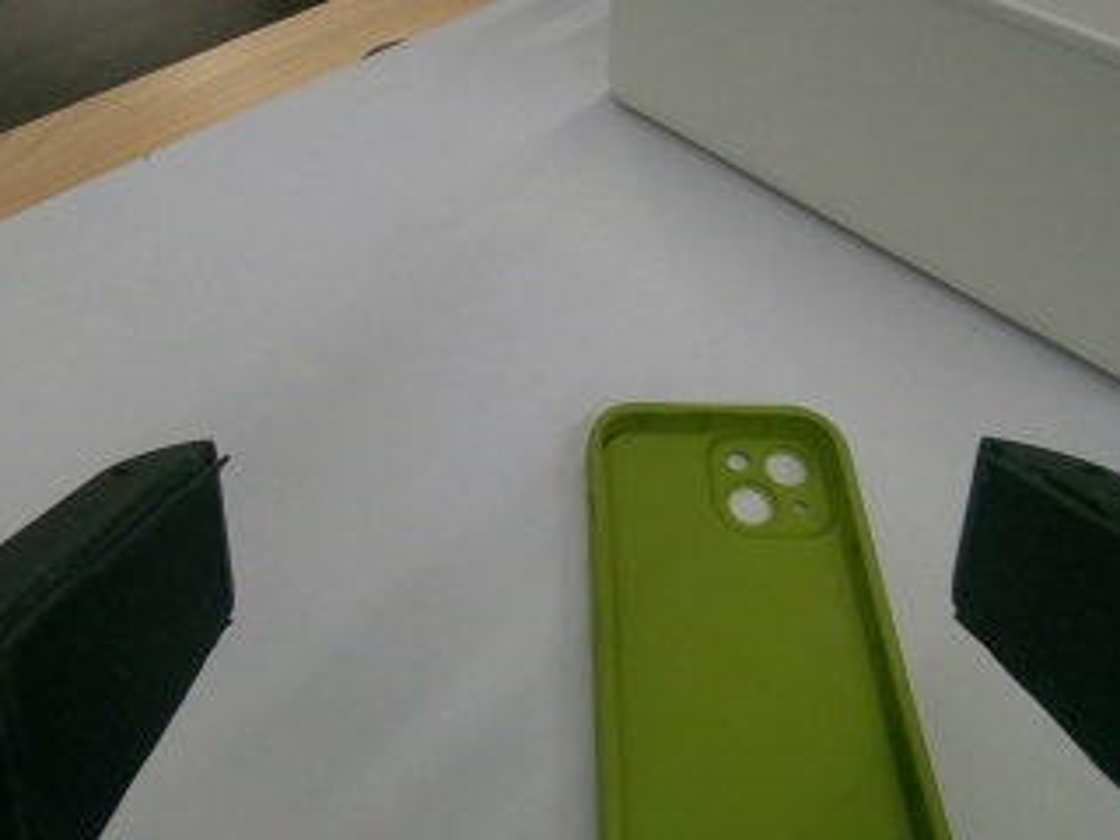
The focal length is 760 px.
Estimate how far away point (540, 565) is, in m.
0.211
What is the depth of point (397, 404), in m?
0.244
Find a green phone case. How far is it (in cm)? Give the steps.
Position in the image: (747, 631)
Endpoints: (591, 627), (889, 617)
Size in the image = √((889 - 591)² + (627 - 617)²) = 298 px
Actual size ≈ 7.7 cm
Depth = focal length × actual size / size in the image = 760 × 7.7 / 298 = 19.6 cm
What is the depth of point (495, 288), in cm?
27.3
